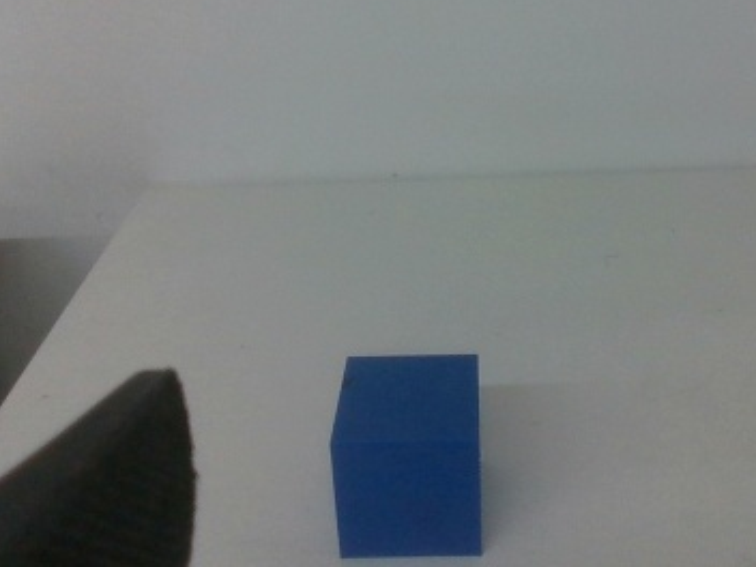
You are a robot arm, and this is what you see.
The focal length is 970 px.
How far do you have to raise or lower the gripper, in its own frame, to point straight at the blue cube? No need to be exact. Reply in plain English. 13 cm down relative to the gripper axis.
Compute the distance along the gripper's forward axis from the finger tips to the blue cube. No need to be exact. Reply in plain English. The blue cube is 17 cm ahead.
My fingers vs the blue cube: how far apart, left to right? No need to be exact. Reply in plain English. Roughly 2 cm to the left.
